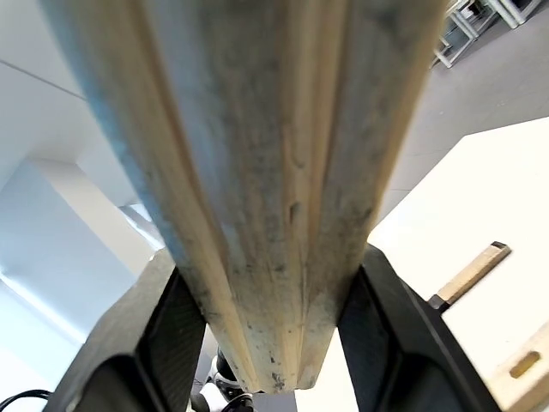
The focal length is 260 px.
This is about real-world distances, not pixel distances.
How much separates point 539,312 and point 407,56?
380 millimetres

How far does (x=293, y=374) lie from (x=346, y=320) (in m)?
0.046

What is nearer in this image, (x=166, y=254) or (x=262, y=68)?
(x=262, y=68)

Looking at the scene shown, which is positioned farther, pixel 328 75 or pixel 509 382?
pixel 509 382

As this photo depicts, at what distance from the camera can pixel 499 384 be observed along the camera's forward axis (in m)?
0.244

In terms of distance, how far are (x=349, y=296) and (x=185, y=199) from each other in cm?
5.1

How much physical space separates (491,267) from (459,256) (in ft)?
0.208

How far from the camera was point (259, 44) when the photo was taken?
0.118 ft

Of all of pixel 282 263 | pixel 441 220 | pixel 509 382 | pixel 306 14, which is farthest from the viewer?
pixel 441 220

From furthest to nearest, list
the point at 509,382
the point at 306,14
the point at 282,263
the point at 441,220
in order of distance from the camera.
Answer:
the point at 441,220 → the point at 509,382 → the point at 282,263 → the point at 306,14

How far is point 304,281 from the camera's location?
6.5 cm

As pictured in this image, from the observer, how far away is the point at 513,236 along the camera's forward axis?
14.48 inches

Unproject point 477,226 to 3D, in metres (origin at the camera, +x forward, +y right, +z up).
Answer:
(0.437, 0.344, -0.007)

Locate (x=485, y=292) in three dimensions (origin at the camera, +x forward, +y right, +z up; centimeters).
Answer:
(34.5, 28.3, -9.3)

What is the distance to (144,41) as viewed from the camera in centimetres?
3.6

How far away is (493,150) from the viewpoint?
542 mm

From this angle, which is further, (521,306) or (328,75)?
(521,306)

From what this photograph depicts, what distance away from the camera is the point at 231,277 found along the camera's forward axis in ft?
0.208

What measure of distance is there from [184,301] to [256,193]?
38mm

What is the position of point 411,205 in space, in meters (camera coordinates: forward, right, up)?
(0.659, 0.352, 0.042)

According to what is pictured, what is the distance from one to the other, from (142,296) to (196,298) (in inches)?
0.55

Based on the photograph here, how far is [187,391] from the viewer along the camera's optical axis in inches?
2.80

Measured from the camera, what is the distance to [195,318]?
75 mm
